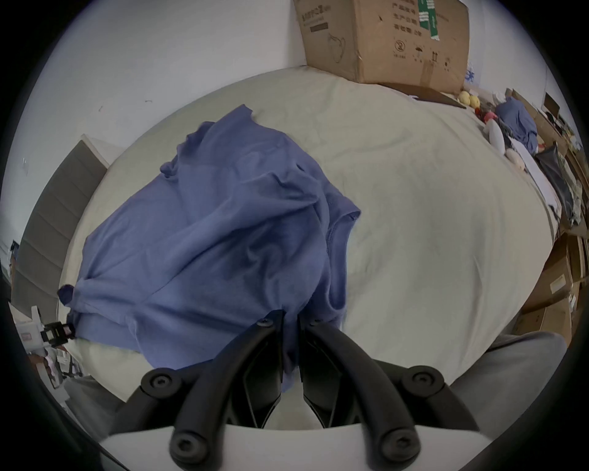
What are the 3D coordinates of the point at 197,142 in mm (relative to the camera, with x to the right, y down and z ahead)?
(-164, -158, 239)

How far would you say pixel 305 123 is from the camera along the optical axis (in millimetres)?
226

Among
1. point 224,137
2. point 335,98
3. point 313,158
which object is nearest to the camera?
point 313,158

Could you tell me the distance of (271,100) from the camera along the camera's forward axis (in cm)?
31.1

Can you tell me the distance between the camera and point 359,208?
144 millimetres

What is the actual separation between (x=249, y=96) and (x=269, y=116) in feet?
0.71

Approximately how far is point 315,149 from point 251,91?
0.42 m

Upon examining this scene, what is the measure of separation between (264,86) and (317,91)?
0.755ft

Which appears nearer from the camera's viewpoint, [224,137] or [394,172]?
[394,172]

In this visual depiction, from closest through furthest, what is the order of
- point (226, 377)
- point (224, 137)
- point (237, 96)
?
1. point (226, 377)
2. point (224, 137)
3. point (237, 96)

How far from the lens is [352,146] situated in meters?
0.18

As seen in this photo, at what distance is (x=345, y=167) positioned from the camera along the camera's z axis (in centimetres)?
16.7

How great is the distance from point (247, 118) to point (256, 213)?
20.8 cm

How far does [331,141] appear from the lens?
0.19m

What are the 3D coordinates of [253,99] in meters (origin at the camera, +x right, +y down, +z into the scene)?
(-0.102, -0.337, 0.338)

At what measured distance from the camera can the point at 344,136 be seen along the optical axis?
19.6cm

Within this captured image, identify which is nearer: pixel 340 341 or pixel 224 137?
pixel 340 341

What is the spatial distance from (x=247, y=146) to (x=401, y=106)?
310mm

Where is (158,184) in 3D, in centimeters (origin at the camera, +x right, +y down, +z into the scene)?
(-22.7, -8.6, 22.6)

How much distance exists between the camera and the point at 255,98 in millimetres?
344

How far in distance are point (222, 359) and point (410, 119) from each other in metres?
0.37

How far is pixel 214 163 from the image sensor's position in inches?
8.11

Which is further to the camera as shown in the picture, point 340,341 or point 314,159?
point 314,159
